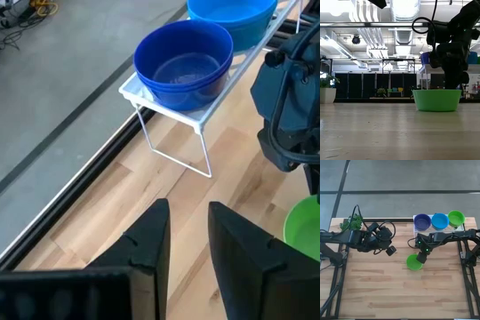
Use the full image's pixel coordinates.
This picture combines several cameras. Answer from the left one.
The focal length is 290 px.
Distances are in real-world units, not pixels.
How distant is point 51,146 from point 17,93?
0.706m

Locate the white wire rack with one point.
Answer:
(196, 118)

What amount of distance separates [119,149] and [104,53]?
6.151ft

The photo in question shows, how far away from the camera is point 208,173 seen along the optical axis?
1.564ft

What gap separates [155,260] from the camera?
64mm

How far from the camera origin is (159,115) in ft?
1.872

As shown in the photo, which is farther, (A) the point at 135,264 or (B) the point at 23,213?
(B) the point at 23,213

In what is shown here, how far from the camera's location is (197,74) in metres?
0.382

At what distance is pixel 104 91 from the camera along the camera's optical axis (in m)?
1.962

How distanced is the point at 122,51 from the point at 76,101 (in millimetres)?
537

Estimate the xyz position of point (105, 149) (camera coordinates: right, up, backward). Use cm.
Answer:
(-10.1, 1.9, -53.3)

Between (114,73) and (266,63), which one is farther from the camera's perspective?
(114,73)

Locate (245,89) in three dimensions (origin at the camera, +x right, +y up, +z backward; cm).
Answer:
(16.7, 13.8, -55.8)

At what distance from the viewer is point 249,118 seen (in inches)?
20.42

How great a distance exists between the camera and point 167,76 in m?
0.391

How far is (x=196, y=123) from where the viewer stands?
34.7 cm

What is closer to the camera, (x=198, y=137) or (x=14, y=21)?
(x=198, y=137)

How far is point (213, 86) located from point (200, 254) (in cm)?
23.2
